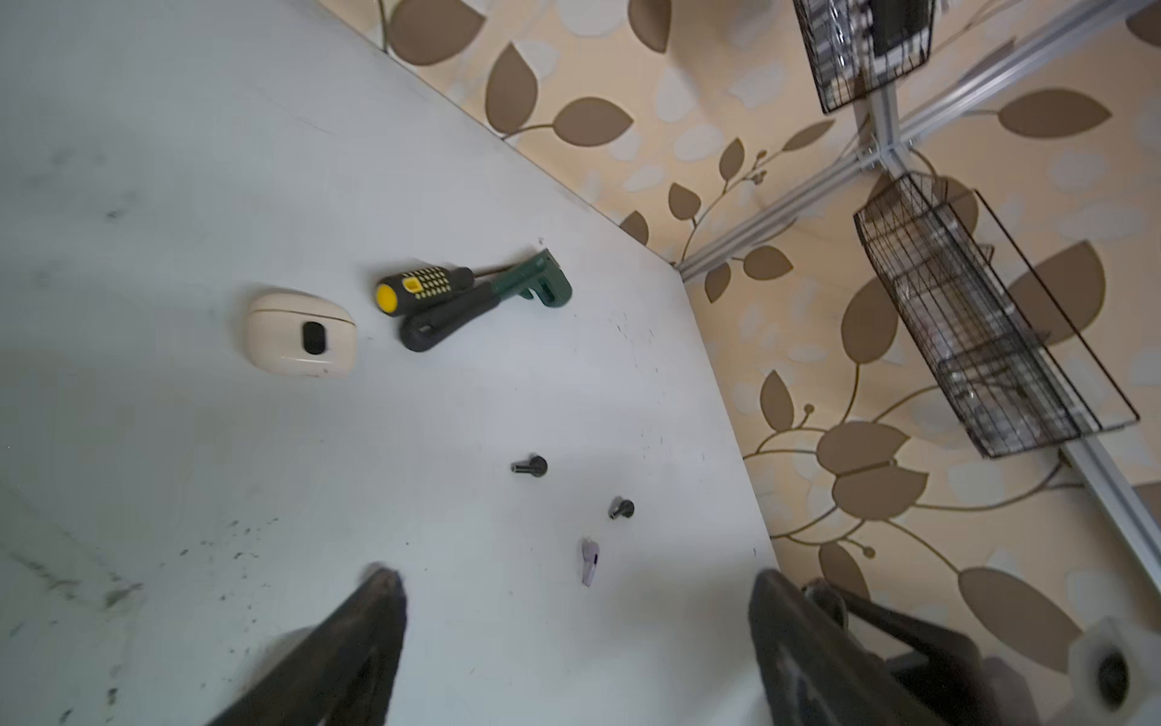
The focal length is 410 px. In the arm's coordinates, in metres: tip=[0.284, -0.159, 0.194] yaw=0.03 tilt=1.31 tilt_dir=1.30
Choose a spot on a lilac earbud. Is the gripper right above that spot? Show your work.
Lilac earbud: at (590, 561)
Going straight down, the gripper lands at: (281, 668)
Gap right in the picture ≈ 0.200 m
Gap up in the picture ≈ 0.080 m
Picture right, in the arm's axes = (cos(yaw), sin(yaw)) = (cos(0.03), sin(0.03)) = (1.000, 0.030)
Picture up, in the arm's axes = (-sin(yaw), cos(yaw)) = (-0.030, 1.000)
Move = gap right * picture right + gap up * picture up = 0.200 * (1.000, 0.030) + 0.080 * (-0.030, 1.000) = (0.198, 0.086) m
New position = tip + move = (0.284, -0.159) + (0.198, 0.086) = (0.482, -0.073) m
Length of the move = sqrt(0.198^2 + 0.086^2) = 0.216 m
Lined up (within 0.02 m)? 0.216 >= 0.02, so no
